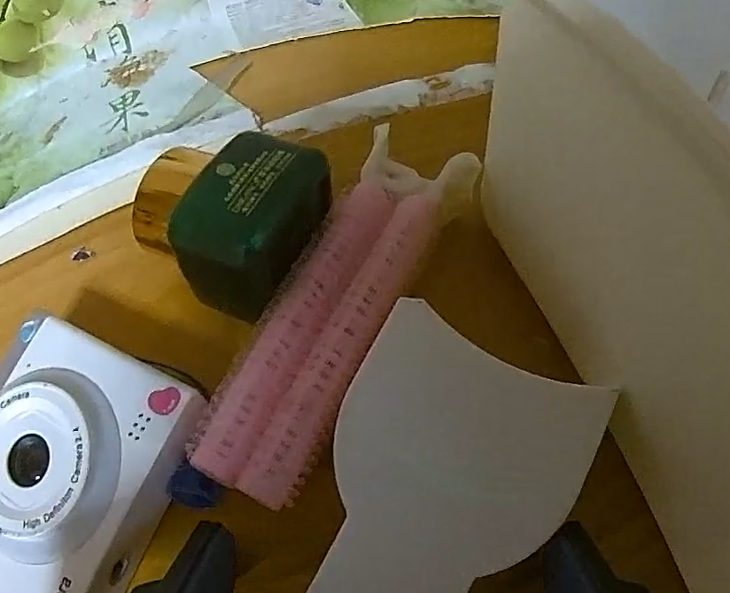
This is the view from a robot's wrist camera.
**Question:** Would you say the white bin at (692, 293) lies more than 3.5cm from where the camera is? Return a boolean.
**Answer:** True

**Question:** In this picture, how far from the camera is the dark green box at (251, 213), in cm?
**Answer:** 11.6

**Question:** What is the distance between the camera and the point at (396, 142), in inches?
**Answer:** 7.1

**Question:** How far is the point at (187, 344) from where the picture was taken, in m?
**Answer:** 0.142

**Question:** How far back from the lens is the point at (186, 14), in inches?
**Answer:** 8.5

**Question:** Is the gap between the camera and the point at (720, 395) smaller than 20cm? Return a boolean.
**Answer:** True

